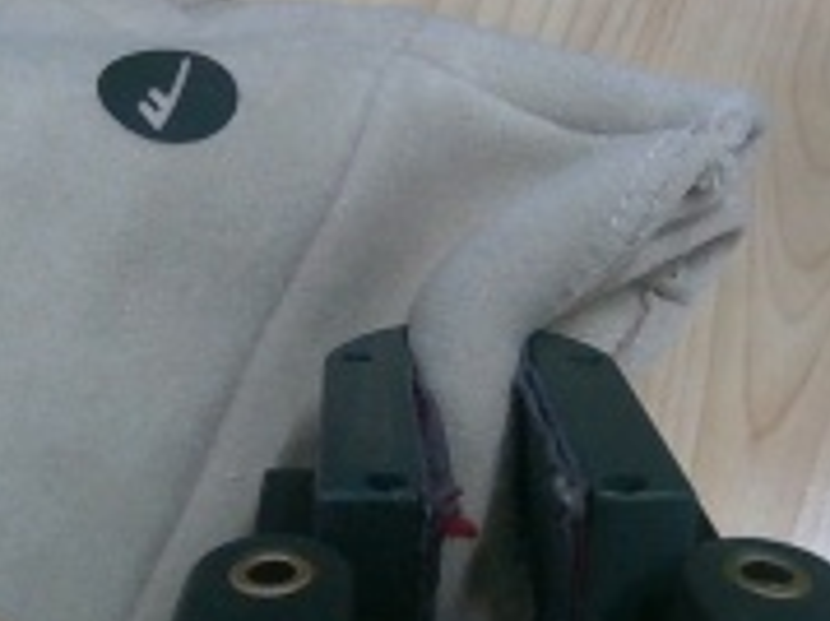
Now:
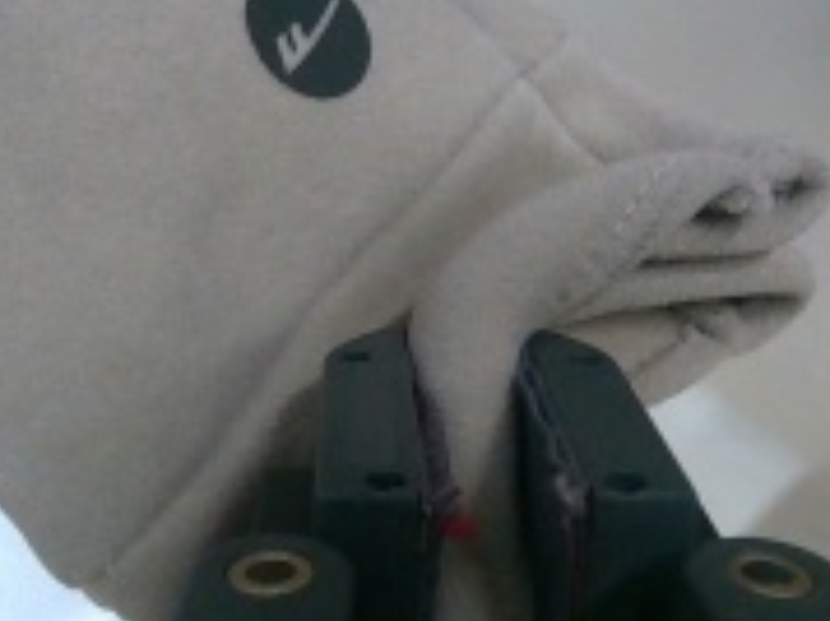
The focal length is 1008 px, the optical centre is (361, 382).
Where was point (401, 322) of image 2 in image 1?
moved
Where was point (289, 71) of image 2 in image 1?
moved
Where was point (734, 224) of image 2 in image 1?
moved
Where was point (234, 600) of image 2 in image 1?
on the gripper
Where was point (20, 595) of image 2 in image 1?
out of view
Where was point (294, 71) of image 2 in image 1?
moved
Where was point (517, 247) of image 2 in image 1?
moved
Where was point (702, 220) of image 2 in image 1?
moved
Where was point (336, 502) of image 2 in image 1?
on the gripper
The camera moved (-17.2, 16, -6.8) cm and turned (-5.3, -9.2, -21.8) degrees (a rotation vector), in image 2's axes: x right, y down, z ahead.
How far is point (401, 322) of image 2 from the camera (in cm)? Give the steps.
Same point in image 1: it moved, so can't triangulate
Depth ~ 11.5 cm
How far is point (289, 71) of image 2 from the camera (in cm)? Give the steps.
Same point in image 1: it moved, so can't triangulate
Depth ~ 12.9 cm
